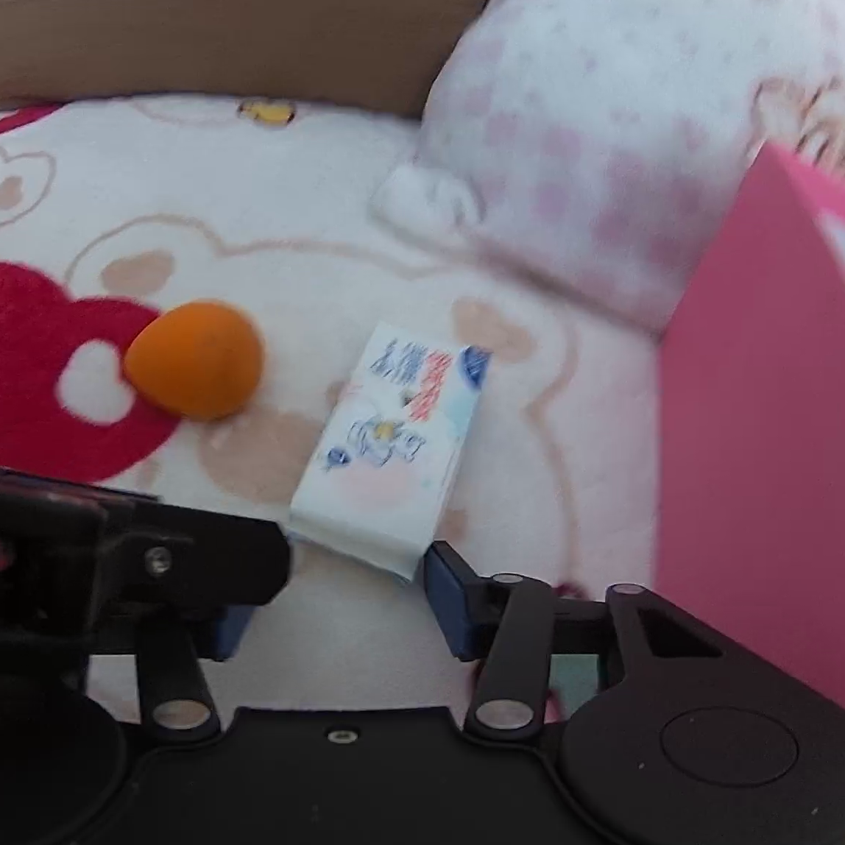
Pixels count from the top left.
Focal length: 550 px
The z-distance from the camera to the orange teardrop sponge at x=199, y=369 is 170 mm.
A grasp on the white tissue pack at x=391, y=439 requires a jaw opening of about 42 mm.
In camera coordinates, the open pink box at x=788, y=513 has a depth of 90 mm.
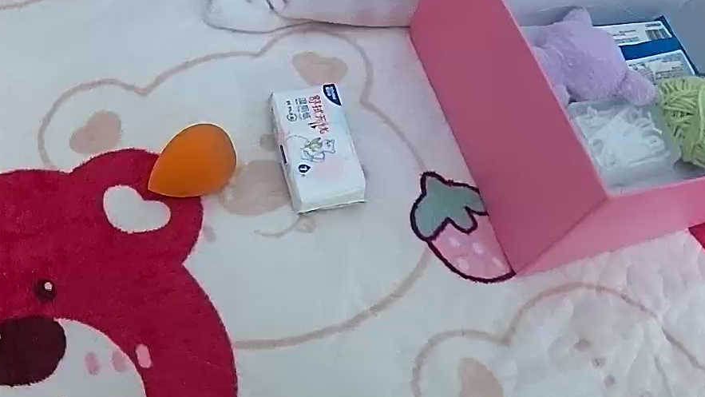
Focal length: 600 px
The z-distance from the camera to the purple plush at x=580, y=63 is 399 mm.
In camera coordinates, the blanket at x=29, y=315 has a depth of 270 mm.
